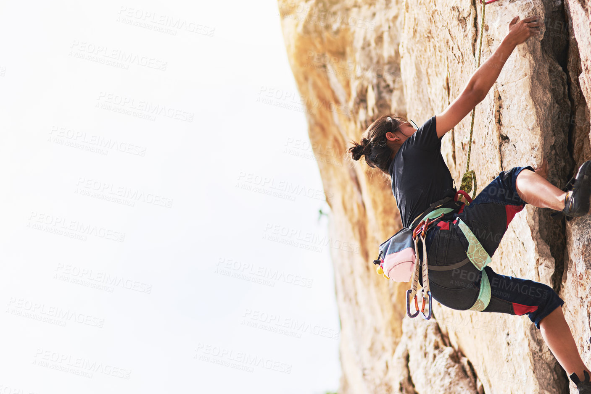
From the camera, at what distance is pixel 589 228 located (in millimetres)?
6866

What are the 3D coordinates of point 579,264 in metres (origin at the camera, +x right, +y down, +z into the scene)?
(1.95, 0.46, 7.16)

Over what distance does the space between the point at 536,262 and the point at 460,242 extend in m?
1.64

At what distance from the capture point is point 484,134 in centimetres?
871

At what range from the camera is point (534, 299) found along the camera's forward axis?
6497 mm

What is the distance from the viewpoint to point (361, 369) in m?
18.8

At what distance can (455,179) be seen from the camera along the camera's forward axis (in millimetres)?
10452

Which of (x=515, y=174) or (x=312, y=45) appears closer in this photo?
(x=515, y=174)

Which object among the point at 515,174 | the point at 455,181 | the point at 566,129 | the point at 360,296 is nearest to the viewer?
the point at 515,174

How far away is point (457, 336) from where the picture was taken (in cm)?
1250

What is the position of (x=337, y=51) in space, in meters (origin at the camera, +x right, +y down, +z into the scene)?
(0.66, -2.29, 16.25)

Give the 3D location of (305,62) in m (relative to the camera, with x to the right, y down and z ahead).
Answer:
(0.17, -2.25, 17.32)

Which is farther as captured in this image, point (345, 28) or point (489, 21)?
point (345, 28)

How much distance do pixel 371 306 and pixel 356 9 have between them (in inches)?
210

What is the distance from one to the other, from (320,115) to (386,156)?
434 inches

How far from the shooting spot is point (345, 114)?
16550 millimetres

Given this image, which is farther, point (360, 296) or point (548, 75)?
point (360, 296)

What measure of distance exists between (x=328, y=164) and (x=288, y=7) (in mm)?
3165

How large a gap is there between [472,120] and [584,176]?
2.06 meters

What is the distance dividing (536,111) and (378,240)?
8899 millimetres

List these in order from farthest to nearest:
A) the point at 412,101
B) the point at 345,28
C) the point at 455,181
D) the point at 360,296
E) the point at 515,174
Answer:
the point at 360,296 > the point at 345,28 > the point at 412,101 > the point at 455,181 > the point at 515,174

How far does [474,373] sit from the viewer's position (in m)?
11.9

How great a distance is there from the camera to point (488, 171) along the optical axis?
885cm
